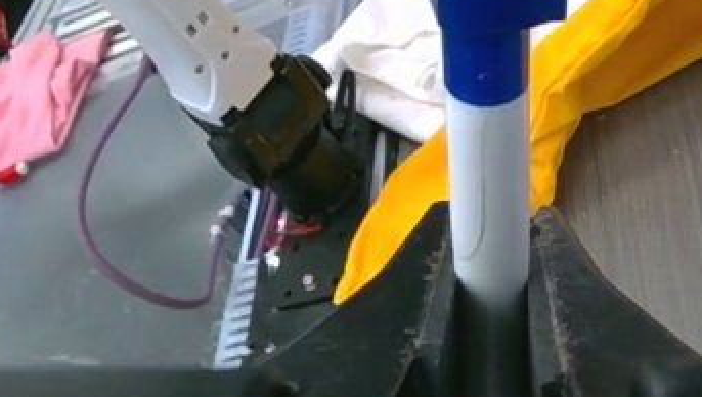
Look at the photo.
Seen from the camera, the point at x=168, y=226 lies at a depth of 813 mm.
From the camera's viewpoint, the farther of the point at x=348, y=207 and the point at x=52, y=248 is the point at x=52, y=248.
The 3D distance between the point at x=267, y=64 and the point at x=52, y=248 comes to 388 mm.
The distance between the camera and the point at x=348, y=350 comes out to 88 mm.
